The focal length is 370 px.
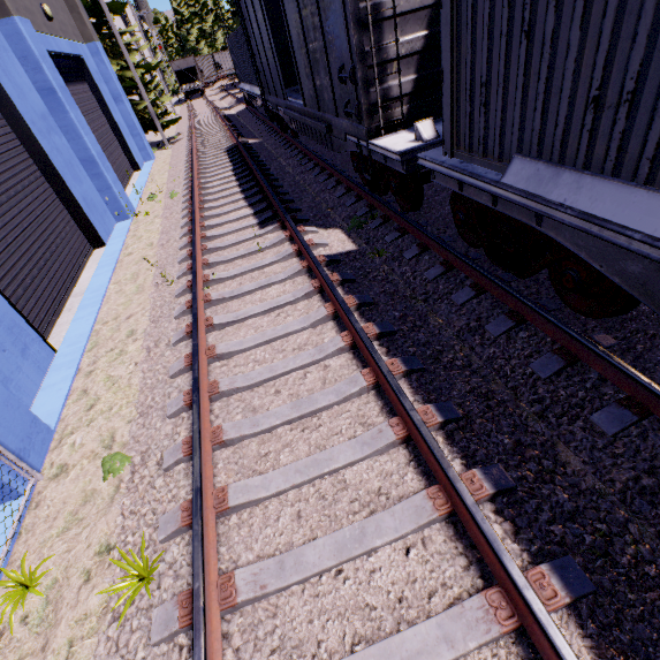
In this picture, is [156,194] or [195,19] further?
[195,19]

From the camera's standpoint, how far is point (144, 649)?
2.71 metres

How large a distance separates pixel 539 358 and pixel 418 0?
18.6ft

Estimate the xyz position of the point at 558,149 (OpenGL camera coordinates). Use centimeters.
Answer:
(208, 165, -340)

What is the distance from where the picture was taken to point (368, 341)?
14.2ft

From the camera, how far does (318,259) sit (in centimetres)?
649

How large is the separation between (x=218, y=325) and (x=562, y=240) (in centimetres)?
458

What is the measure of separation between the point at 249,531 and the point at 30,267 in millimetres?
7100

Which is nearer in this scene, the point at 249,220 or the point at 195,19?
the point at 249,220

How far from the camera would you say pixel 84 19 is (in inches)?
642

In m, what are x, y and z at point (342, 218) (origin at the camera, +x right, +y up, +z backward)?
(0.29, 2.50, -8.33)

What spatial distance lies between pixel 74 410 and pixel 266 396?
2936 millimetres

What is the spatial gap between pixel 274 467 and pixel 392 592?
1.53 metres

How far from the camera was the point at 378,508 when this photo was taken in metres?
3.12

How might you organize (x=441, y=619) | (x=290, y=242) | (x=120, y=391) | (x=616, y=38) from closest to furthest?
(x=441, y=619)
(x=616, y=38)
(x=120, y=391)
(x=290, y=242)

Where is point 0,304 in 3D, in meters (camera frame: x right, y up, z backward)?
(-4.93, 0.37, -5.54)

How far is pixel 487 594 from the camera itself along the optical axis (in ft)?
7.78

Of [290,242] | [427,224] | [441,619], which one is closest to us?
[441,619]

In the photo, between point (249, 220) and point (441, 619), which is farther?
point (249, 220)

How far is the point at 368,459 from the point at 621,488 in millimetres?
2046

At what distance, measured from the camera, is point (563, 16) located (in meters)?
2.99

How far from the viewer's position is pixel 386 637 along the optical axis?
2396 millimetres

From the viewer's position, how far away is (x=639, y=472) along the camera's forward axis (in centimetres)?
293
